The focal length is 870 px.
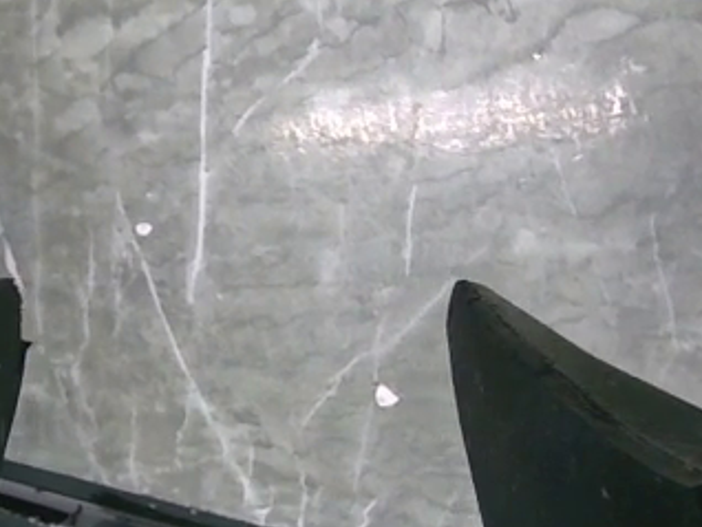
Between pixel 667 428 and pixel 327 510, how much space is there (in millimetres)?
265

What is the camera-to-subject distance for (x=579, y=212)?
0.236m

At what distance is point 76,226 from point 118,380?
72 mm

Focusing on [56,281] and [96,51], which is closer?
[96,51]

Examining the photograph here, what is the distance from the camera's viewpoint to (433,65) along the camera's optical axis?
0.235m

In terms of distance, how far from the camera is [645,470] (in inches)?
2.97

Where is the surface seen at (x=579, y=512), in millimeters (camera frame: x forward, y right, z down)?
(90, 22, 25)

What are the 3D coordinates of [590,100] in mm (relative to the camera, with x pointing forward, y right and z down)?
(221, 59, -41)

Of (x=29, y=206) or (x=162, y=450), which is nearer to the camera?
(x=29, y=206)

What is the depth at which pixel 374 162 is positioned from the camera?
0.258 metres

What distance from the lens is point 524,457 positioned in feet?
0.354

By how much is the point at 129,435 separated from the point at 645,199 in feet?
0.817

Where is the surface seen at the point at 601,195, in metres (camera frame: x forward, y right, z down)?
(0.231, 0.064, -0.018)

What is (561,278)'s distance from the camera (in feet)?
0.811

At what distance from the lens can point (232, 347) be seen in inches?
12.71

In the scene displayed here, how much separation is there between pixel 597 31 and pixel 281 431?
0.621ft

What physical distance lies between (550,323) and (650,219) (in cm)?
4.3

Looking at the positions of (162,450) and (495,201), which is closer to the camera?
(495,201)

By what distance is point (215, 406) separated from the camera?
0.343 metres

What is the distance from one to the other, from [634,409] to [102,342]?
300 mm

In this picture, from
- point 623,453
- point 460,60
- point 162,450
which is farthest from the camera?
point 162,450

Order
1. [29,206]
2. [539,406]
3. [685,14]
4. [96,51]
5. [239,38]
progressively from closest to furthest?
[539,406] → [685,14] → [239,38] → [96,51] → [29,206]

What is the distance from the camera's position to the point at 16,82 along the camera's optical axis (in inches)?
12.41
